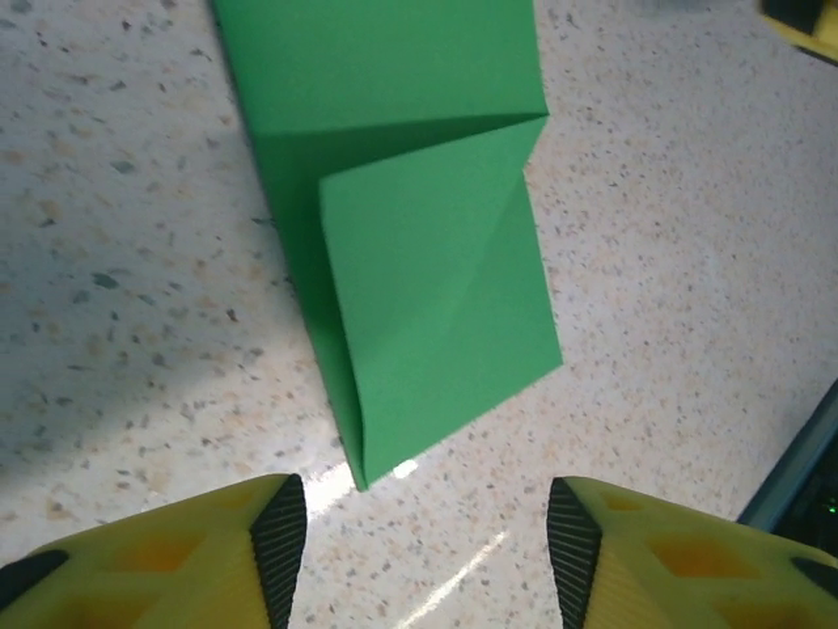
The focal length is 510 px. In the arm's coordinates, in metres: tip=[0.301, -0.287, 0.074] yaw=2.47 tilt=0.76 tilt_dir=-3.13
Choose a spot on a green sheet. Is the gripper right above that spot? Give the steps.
Green sheet: pixel (397, 114)
Going straight down, the gripper lands at: (295, 431)
Offset right in the picture ~ 0.028 m
Offset up in the picture ~ 0.091 m
Picture right, in the arm's axes = (cos(yaw), sin(yaw)) = (cos(2.47), sin(2.47)) = (-0.783, 0.622)
Picture up, in the arm's axes = (-sin(yaw), cos(yaw)) = (-0.622, -0.783)
Move = offset right * picture right + offset up * picture up = 0.028 * (-0.783, 0.622) + 0.091 * (-0.622, -0.783) = (-0.079, -0.054) m
Target = tip + move = (0.301, -0.287) + (-0.079, -0.054) = (0.222, -0.341) m
Distance to move = sqrt((-0.079)**2 + (-0.054)**2) = 0.096 m
Lined up (within 0.02 m)? 0.096 >= 0.02, so no
